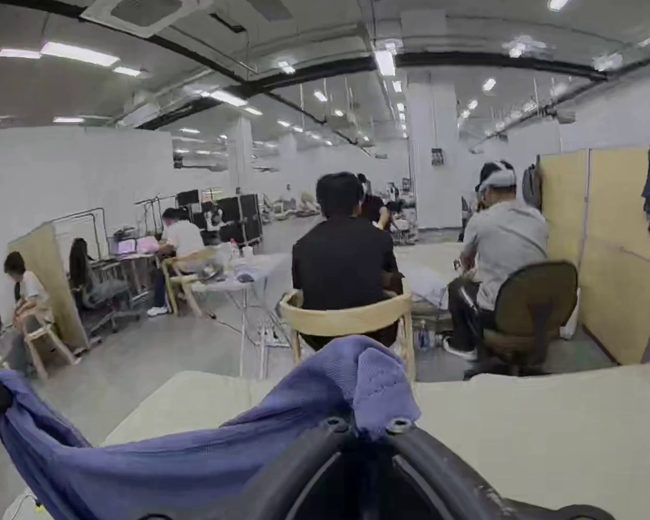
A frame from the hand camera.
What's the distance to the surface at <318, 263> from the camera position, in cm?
115.9 centimeters
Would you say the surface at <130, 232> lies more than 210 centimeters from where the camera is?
yes
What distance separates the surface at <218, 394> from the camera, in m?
0.999 meters
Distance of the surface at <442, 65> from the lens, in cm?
474.9 centimeters
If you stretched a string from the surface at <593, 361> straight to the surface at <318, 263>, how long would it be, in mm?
1810 millimeters
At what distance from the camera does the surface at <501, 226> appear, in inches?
47.3 inches
